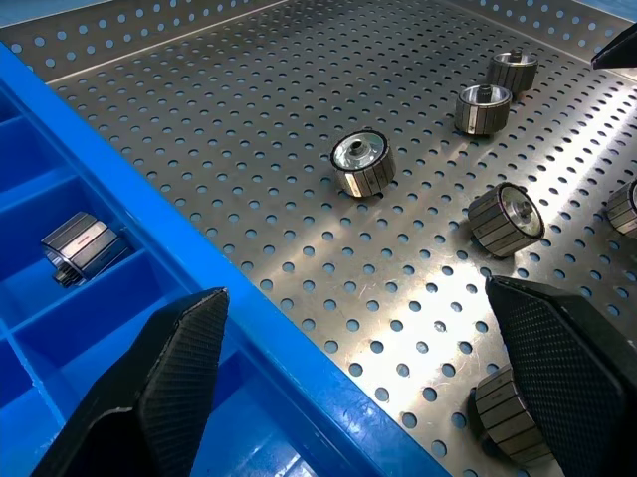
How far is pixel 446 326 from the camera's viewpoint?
20.8 cm

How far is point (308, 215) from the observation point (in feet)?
0.816

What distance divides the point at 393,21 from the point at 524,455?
0.424m

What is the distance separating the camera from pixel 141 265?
171 mm

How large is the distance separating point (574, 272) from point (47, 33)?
0.410 metres

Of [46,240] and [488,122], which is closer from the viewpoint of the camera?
[46,240]

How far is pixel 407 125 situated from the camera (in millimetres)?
315

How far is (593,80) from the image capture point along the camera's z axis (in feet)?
1.233

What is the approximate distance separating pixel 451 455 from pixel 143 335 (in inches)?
6.00

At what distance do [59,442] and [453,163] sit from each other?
285 mm

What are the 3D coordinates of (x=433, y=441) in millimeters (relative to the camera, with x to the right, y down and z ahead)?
(51, 90, 173)

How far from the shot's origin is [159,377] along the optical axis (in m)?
0.065

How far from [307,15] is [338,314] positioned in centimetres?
35.9

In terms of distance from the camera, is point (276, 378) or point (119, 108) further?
point (119, 108)

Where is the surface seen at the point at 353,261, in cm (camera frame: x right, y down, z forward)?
(2.0, 1.3, 22.9)

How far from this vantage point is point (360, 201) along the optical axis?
0.259 m

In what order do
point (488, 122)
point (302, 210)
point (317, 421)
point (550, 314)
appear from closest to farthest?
point (550, 314), point (317, 421), point (302, 210), point (488, 122)

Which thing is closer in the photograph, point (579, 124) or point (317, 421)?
point (317, 421)

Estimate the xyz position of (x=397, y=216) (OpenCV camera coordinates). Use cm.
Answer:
(5.0, -1.5, 25.3)

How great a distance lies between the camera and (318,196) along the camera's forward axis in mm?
259

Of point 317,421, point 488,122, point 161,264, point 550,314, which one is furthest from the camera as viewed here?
point 488,122

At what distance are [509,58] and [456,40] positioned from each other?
8.7cm

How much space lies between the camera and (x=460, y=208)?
0.260 metres
